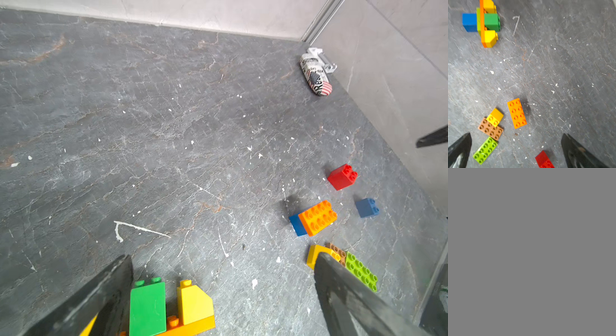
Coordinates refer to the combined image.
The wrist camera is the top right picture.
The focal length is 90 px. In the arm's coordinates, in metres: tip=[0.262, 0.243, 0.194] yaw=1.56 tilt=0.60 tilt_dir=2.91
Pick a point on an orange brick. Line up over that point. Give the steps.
Orange brick: pixel (516, 113)
Where the gripper would land: (510, 113)
Error right in the picture: about 0.016 m
Error up in the picture: about -0.001 m
Picture right, in the arm's axes = (cos(yaw), sin(yaw)) = (cos(1.56), sin(1.56)) = (0.011, 1.000)
Picture up, in the arm's axes = (-sin(yaw), cos(yaw)) = (-1.000, 0.011)
Move = error right * picture right + error up * picture up = 0.016 * (0.011, 1.000) + (-0.001) * (-1.000, 0.011) = (0.001, 0.016) m
New position = tip + move = (0.262, 0.243) + (0.001, 0.016) = (0.263, 0.259) m
Length of the move = sqrt(0.001^2 + 0.016^2) = 0.016 m
Lined up to begin with (within 0.02 m)? 0.016 < 0.02, so yes
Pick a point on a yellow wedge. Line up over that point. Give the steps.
Yellow wedge: pixel (494, 117)
Where the gripper would land: (510, 113)
Error right in the picture: about -0.039 m
Error up in the picture: about -0.011 m
Picture right, in the arm's axes = (cos(yaw), sin(yaw)) = (cos(1.56), sin(1.56)) = (0.011, 1.000)
Picture up, in the arm's axes = (-sin(yaw), cos(yaw)) = (-1.000, 0.011)
Move = error right * picture right + error up * picture up = -0.039 * (0.011, 1.000) + (-0.011) * (-1.000, 0.011) = (0.011, -0.039) m
New position = tip + move = (0.262, 0.243) + (0.011, -0.039) = (0.273, 0.204) m
Length of the move = sqrt(0.011^2 + (-0.039)^2) = 0.041 m
Lined up to begin with (within 0.02 m)? 0.041 >= 0.02, so no
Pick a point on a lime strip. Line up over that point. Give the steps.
Lime strip: pixel (478, 19)
Where the gripper would land: (510, 113)
Error right in the picture: about -0.090 m
Error up in the picture: about 0.235 m
Picture right, in the arm's axes = (cos(yaw), sin(yaw)) = (cos(1.56), sin(1.56)) = (0.011, 1.000)
Picture up, in the arm's axes = (-sin(yaw), cos(yaw)) = (-1.000, 0.011)
Move = error right * picture right + error up * picture up = -0.090 * (0.011, 1.000) + 0.235 * (-1.000, 0.011) = (-0.236, -0.087) m
New position = tip + move = (0.262, 0.243) + (-0.236, -0.087) = (0.026, 0.156) m
Length of the move = sqrt((-0.236)^2 + (-0.087)^2) = 0.252 m
Lined up to begin with (within 0.02 m)? 0.252 >= 0.02, so no
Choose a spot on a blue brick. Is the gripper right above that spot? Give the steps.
Blue brick: pixel (468, 21)
Where the gripper would land: (510, 113)
Error right in the picture: about -0.115 m
Error up in the picture: about 0.225 m
Picture right, in the arm's axes = (cos(yaw), sin(yaw)) = (cos(1.56), sin(1.56)) = (0.011, 1.000)
Picture up, in the arm's axes = (-sin(yaw), cos(yaw)) = (-1.000, 0.011)
Move = error right * picture right + error up * picture up = -0.115 * (0.011, 1.000) + 0.225 * (-1.000, 0.011) = (-0.226, -0.113) m
New position = tip + move = (0.262, 0.243) + (-0.226, -0.113) = (0.036, 0.130) m
Length of the move = sqrt((-0.226)^2 + (-0.113)^2) = 0.253 m
Lined up (within 0.02 m)? 0.253 >= 0.02, so no
